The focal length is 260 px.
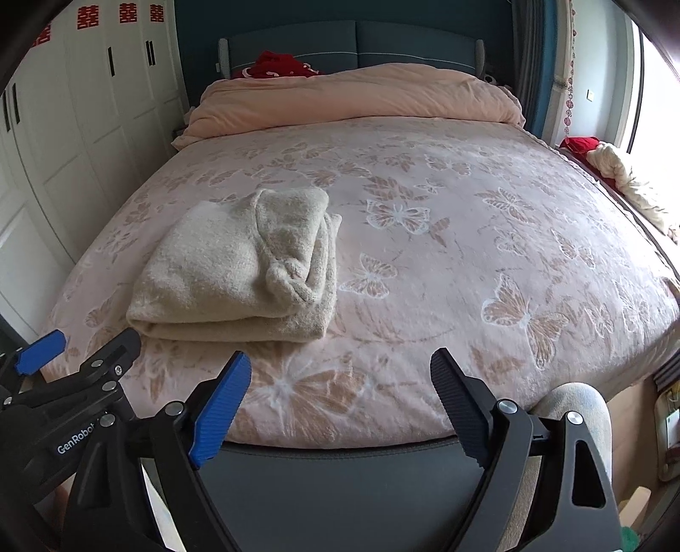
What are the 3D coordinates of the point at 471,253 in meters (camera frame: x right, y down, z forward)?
(0.184, -0.042, 0.341)

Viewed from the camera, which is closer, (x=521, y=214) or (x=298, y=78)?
(x=521, y=214)

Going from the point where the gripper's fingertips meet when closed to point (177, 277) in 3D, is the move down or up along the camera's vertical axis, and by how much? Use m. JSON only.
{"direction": "up", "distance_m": 0.042}

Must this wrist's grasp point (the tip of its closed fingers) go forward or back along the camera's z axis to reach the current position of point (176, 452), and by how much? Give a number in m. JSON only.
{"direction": "back", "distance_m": 0.078}

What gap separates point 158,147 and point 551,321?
198.4 cm

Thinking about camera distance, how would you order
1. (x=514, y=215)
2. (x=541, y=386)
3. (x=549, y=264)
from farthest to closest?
(x=514, y=215), (x=549, y=264), (x=541, y=386)

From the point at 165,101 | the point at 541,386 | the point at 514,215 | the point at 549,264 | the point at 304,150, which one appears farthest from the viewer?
the point at 165,101

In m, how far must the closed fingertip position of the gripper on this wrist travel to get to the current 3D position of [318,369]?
0.116

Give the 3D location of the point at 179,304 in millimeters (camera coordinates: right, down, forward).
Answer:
(-160, 21, 223)

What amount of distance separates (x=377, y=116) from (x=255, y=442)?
3.756 feet

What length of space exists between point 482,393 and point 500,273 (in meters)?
0.292

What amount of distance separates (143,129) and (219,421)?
181.3 cm

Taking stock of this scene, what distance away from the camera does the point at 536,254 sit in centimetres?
34.7

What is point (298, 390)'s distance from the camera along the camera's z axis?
0.734ft

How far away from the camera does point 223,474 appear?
0.583 feet

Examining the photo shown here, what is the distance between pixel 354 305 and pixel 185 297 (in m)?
0.176

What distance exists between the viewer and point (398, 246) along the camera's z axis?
351 mm

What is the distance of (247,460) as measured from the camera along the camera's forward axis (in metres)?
0.190

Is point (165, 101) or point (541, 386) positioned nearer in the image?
point (541, 386)

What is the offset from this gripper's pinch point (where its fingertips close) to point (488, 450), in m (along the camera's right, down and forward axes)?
(0.042, 0.013, -0.072)

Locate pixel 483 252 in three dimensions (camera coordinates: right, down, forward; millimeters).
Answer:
(205, -45, 342)

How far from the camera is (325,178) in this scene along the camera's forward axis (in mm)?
507

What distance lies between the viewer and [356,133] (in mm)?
756

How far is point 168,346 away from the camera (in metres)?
0.244

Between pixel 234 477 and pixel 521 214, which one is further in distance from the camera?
pixel 521 214

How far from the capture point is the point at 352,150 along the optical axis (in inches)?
25.04

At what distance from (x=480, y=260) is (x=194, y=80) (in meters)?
2.227
